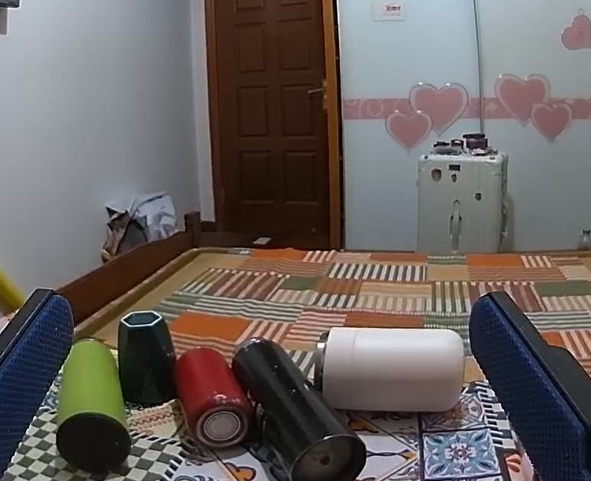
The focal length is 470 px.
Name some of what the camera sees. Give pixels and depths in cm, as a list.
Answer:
- white cup (394, 367): 42.1 cm
- lime green cup (92, 405): 35.9 cm
- black cup (298, 421): 35.8 cm
- dark green faceted cup (146, 367): 47.3 cm
- red cup (214, 394): 39.9 cm

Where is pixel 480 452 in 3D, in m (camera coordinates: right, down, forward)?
(0.164, 0.194, 0.373)

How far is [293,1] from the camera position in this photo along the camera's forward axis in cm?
268.0

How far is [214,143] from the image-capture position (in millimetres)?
3069

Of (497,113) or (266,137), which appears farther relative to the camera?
(266,137)

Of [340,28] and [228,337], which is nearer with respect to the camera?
[228,337]

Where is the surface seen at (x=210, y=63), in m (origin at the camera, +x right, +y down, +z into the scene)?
(-0.551, -1.145, 2.919)

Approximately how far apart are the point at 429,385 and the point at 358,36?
2052 mm

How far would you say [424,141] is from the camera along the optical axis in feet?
7.214

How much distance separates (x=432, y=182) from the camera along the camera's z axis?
1.886m

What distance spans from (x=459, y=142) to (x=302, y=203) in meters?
1.281

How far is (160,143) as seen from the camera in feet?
8.550

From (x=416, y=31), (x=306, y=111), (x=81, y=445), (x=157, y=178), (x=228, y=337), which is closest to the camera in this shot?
(x=81, y=445)

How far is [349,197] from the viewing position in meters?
2.359

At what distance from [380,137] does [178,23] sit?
58.61 inches

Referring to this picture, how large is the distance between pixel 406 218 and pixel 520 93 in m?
0.835

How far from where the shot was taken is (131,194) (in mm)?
2351

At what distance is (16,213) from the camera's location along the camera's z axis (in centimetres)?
154.3
